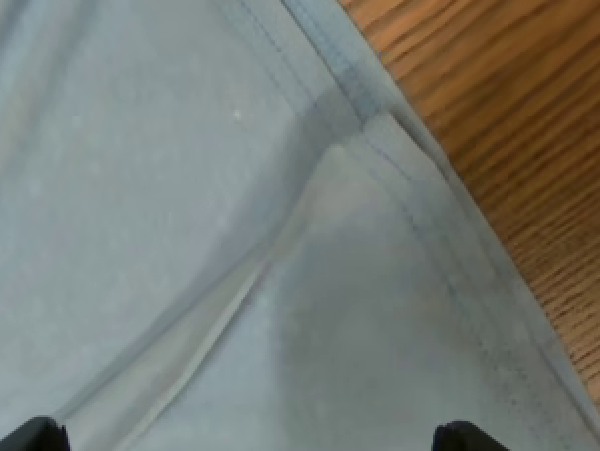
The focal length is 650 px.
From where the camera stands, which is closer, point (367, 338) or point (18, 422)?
point (367, 338)

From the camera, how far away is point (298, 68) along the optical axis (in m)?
0.19

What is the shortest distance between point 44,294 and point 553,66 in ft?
0.58

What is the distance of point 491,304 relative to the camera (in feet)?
0.67

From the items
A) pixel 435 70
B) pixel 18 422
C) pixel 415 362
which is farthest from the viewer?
pixel 18 422

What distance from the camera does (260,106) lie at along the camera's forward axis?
0.644 ft

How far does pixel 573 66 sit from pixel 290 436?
5.69 inches

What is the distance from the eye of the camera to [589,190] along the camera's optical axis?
0.630 ft

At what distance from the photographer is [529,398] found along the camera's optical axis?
208mm

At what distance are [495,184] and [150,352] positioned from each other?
124 millimetres

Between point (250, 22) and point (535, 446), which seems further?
point (535, 446)

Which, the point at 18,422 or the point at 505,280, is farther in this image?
the point at 18,422

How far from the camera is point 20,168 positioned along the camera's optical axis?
0.21 meters

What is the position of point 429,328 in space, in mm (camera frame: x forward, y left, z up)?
(207, -40, -32)

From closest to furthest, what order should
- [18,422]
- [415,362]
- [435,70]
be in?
1. [435,70]
2. [415,362]
3. [18,422]

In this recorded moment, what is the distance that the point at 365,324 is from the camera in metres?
0.21

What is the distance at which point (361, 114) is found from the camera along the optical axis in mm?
194

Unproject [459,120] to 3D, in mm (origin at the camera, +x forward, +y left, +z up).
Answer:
(191, -46, 30)

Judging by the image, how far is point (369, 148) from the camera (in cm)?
19.6

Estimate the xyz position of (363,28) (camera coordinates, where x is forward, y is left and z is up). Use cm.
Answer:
(18.8, -1.8, 5.7)

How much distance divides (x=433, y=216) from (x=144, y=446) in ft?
0.42

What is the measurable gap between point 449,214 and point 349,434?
0.265 feet

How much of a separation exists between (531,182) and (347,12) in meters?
0.07
